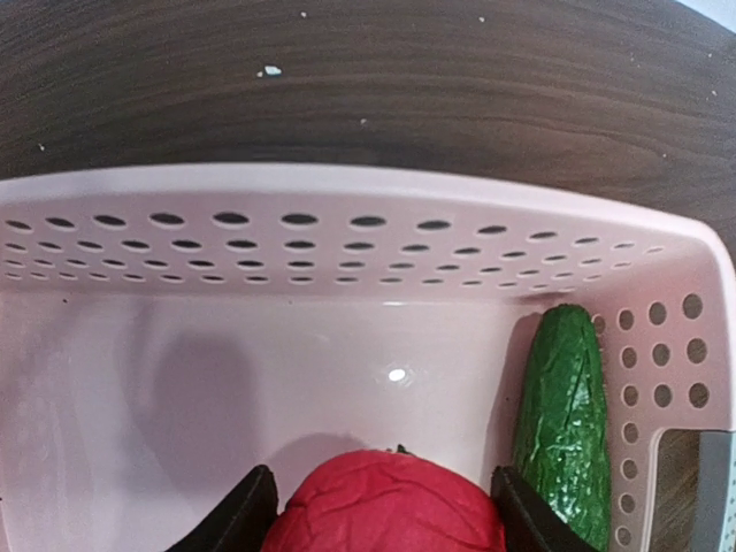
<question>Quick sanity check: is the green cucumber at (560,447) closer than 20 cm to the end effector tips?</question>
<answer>yep</answer>
